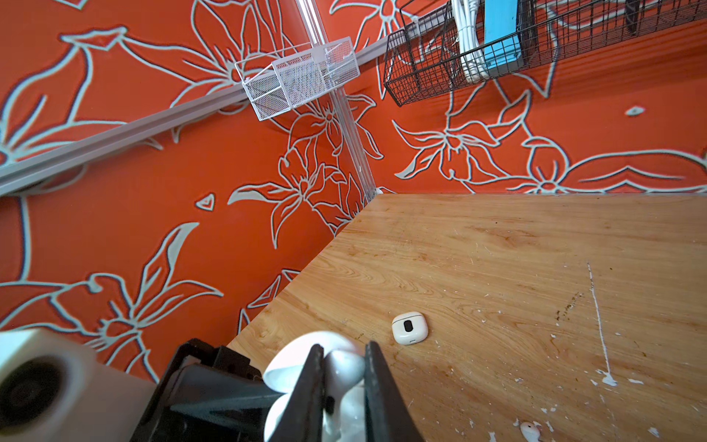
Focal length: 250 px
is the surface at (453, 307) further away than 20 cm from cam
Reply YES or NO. YES
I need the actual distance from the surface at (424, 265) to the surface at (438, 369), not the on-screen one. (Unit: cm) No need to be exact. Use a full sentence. The surface at (424, 265) and the surface at (438, 369) are 20 cm apart.
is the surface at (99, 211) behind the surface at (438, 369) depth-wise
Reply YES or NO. YES
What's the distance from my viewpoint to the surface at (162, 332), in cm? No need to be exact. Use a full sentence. Seen from the camera, the surface at (162, 332) lies at a depth of 50 cm.
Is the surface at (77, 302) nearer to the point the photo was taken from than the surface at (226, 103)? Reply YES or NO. YES
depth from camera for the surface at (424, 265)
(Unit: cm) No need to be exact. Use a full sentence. The camera's distance to the surface at (424, 265) comes out to 51 cm.
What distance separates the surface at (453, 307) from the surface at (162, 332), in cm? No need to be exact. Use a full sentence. As the crow flies, the surface at (453, 307) to the surface at (162, 332) is 56 cm.
